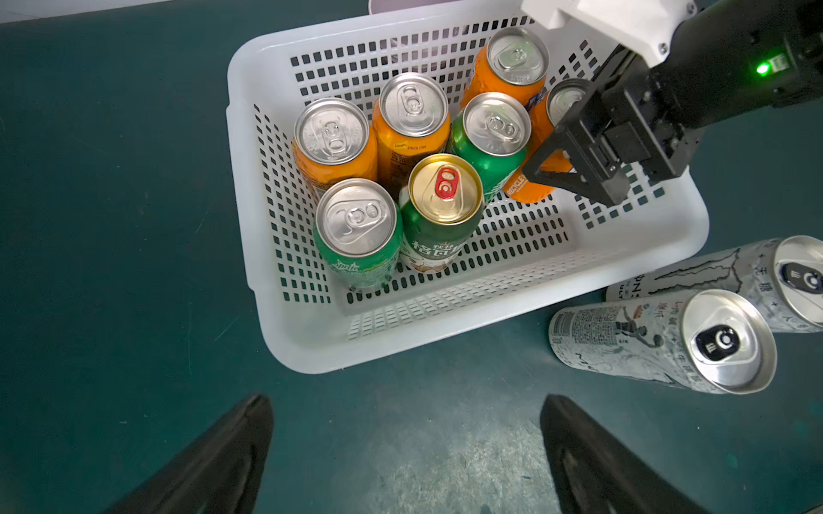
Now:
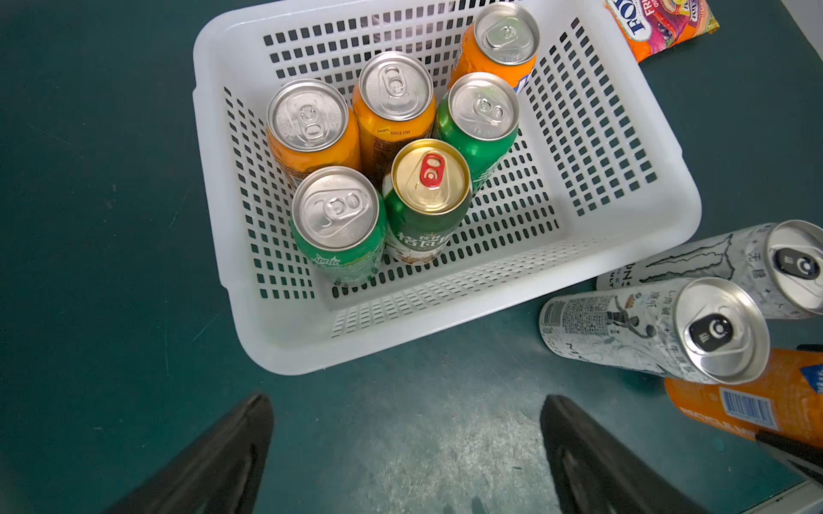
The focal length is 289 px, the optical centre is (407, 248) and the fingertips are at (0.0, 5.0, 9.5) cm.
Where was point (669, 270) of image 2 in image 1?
[678, 283]
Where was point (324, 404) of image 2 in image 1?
[337, 406]
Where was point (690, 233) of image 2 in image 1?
[698, 246]
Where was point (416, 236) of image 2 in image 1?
[430, 245]
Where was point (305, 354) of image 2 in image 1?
[324, 354]
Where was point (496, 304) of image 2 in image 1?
[507, 312]
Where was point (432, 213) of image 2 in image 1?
[446, 223]
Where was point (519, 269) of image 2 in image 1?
[529, 279]
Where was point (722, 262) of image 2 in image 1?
[729, 276]
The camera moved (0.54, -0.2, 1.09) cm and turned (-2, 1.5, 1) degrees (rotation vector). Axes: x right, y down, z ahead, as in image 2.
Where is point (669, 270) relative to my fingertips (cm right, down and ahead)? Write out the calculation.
Match in image 1: (678, 283)
Lens distortion: small
With the camera's turn undone = (678, 283) rotated by (2, -1.5, -1) degrees = (664, 268)
Parallax in x = 664 - 669 = -5 px, too small to triangulate
Depth ≈ 22.6 cm
Right of the camera ≈ 20.6 cm
Down from the camera ≈ 1.6 cm
From the fingertips = (right, down, depth) - fingertips = (20.6, 1.6, 22.6) - (0.0, 5.0, 9.5) = (20.6, -3.4, 13.1) cm
Between the fingers? no
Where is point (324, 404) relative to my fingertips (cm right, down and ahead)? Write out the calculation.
Match in image 1: (337, 406)
Lens distortion: small
With the camera's turn undone = (337, 406) rotated by (2, -1.5, -1) degrees = (333, 395)
Parallax in x = 333 - 324 = 9 px, too small to triangulate
Depth ≈ 26.5 cm
Right of the camera ≈ -7.6 cm
Down from the camera ≈ 13.5 cm
From the fingertips = (right, down, depth) - fingertips = (-7.6, 13.5, 26.5) - (0.0, 5.0, 9.5) = (-7.6, 8.5, 17.0) cm
Between the fingers? no
